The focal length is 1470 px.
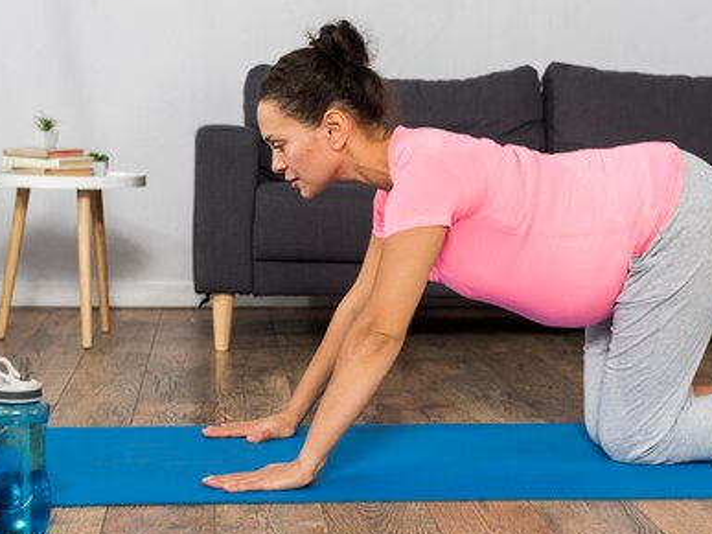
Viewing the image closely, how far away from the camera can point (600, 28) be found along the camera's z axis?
194 inches

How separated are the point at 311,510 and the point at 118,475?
1.25ft

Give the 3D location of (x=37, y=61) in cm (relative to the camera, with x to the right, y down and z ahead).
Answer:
(-102, -66, 478)

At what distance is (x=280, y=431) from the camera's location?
2.66m

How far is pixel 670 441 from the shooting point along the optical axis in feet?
8.07

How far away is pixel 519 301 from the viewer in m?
2.35

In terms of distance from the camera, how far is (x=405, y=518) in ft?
7.10

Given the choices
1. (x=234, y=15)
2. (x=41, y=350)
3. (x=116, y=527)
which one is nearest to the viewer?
(x=116, y=527)

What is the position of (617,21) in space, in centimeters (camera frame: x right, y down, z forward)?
(88, -83, 493)

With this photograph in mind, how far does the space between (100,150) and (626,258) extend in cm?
279

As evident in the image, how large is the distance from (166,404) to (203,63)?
76.9 inches

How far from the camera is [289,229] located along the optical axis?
3.91 m

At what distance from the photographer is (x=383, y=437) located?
8.96 ft

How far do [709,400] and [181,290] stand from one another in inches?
106

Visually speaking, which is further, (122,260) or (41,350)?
(122,260)

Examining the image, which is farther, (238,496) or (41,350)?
(41,350)

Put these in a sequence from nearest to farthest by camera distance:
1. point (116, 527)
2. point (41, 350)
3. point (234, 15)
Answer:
point (116, 527) < point (41, 350) < point (234, 15)

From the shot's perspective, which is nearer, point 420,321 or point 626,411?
point 626,411

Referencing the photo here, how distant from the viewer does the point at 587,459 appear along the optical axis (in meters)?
2.55

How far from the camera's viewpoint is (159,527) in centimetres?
211

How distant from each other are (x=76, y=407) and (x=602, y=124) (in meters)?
2.03

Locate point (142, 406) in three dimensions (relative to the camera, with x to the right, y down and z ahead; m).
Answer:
(-0.44, 0.29, 3.08)

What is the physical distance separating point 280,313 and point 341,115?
2.52 m
